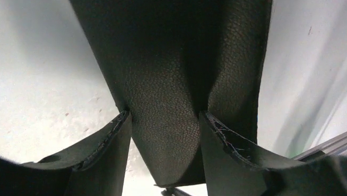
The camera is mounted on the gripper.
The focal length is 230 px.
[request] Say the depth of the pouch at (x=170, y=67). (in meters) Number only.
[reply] 0.141
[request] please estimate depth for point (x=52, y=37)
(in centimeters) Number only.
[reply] 12.0
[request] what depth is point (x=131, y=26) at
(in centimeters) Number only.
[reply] 12.6
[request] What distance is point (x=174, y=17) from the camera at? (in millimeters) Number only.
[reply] 126
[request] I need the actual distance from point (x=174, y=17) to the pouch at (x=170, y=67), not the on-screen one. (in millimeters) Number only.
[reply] 30
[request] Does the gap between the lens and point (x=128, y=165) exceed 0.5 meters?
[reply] No.
